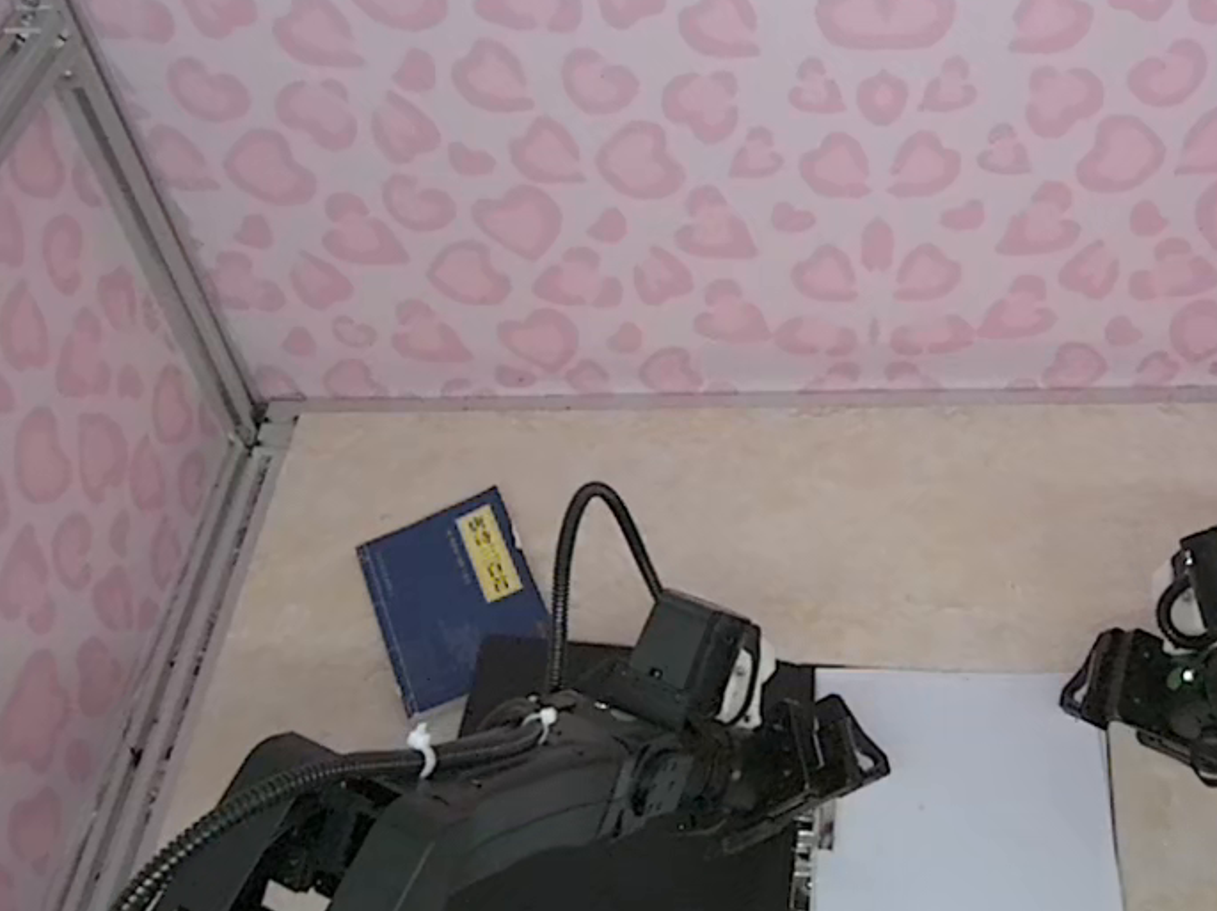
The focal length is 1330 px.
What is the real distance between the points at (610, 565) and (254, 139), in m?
0.442
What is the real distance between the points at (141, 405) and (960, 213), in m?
0.708
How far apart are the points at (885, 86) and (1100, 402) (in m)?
0.376
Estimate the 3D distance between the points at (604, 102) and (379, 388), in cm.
38.7
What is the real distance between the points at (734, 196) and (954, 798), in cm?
52.0
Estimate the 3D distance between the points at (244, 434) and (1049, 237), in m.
0.766
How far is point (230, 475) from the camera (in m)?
1.250
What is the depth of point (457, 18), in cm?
98.6
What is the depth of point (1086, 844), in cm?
93.9
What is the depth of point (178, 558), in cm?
117.9
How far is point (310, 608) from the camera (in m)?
1.091
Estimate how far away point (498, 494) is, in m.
1.135
